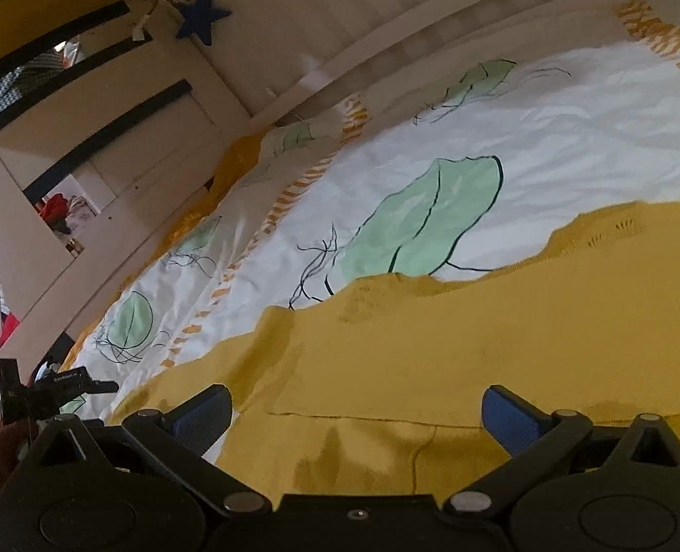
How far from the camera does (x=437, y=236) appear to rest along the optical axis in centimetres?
36.3

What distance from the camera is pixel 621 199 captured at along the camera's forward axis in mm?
226

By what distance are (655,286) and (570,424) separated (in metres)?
0.144

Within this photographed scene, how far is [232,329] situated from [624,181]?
0.491 meters

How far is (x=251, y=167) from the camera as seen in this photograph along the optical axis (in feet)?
4.065

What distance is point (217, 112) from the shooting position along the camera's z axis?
1.321 meters

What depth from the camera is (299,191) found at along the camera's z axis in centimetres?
87.8

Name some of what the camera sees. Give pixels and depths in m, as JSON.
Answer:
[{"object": "slatted headboard", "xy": [96, 133], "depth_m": 0.996}, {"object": "mustard-yellow knit garment", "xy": [509, 334], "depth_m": 0.209}]

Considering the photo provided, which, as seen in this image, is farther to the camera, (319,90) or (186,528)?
(319,90)

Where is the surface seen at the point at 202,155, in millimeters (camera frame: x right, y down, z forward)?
(-488, -431, 1261)

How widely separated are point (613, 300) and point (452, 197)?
0.887 ft

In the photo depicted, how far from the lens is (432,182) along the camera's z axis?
1.621ft

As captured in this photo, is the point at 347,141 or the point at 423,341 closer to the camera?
the point at 423,341

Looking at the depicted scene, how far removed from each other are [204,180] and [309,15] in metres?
0.658

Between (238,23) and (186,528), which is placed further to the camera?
(238,23)

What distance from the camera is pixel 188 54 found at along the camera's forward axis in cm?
123.8

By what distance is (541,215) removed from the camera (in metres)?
0.278

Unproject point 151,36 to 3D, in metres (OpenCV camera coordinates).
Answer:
(-0.720, -0.913, 1.129)
